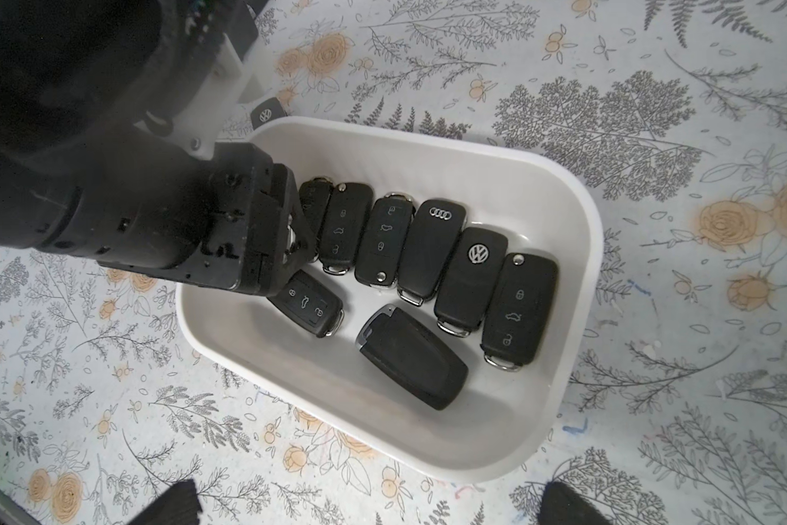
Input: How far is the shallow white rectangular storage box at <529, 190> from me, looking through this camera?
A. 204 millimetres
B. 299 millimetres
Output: A.
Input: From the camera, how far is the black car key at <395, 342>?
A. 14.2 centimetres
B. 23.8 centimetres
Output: B.
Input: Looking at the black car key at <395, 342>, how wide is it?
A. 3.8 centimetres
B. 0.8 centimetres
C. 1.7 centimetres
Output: A.
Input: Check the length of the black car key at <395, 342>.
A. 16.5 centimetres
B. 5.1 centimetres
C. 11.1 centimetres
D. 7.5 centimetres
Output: D.
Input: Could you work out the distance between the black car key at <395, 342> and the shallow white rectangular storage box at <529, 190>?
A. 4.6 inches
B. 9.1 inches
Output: A.
